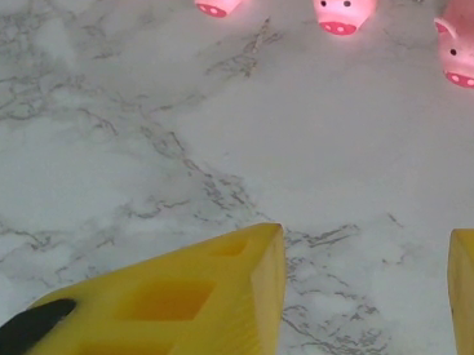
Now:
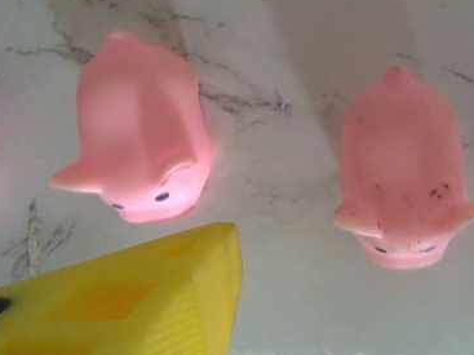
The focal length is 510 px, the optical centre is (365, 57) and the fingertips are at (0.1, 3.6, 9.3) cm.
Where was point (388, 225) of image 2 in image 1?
[461, 32]
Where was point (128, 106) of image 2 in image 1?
out of view
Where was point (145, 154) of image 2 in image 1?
out of view
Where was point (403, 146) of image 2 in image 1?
out of view
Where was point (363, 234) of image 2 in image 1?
[446, 33]
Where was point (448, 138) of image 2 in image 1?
out of view
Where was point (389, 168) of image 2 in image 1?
[470, 7]
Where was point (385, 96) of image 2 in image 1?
out of view
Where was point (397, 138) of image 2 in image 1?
out of view
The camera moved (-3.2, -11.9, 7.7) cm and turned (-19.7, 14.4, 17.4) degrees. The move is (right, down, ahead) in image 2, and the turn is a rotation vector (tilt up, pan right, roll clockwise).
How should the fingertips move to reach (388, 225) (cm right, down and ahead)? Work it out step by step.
Match in image 1: (461, 32)
Lens distortion: small
With the camera's turn undone = (461, 32) rotated by (19.7, -14.4, -17.4) degrees = (294, -161)
Parallax in y = -161 - 225 = -386 px
Pixels from centre = -161 - 57 = -218 px
Depth = (focal length * move down - pixels from centre * move ahead) / parallax = (510 * (-11.9) - (-218) * 7.7) / (-386) = (-6069 - (-1678.6)) / (-386) = -4390.4 / (-386) = 11.4 cm
Right of the camera = (x - centre x) * depth / focal length = (388 - 365) * 11.4 / 510 = 0.5 cm
Down from the camera = (y - centre y) * depth / focal length = (225 - 57) * 11.4 / 510 = 3.8 cm
From the fingertips = (right, down, depth) - fingertips = (0.5, 3.8, 11.4) - (0.1, 3.6, 9.3) = (0.4, 0.2, 2.1) cm
Would the fingertips close on that exact spot? no
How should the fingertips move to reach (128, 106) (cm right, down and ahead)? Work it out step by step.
Match in image 1: out of view, so can't triangulate
Depth by eye: about 12.0 cm
Right of the camera = (x - centre x) * depth / focal length = (128 - 365) * 12.0 / 510 = -5.6 cm
Down from the camera = (y - centre y) * depth / focal length = (106 - 57) * 12.0 / 510 = 1.2 cm
From the fingertips = (right, down, depth) - fingertips = (-5.6, 1.2, 12.0) - (0.1, 3.6, 9.3) = (-5.7, -2.4, 2.7) cm
Would the fingertips close on that exact spot? no
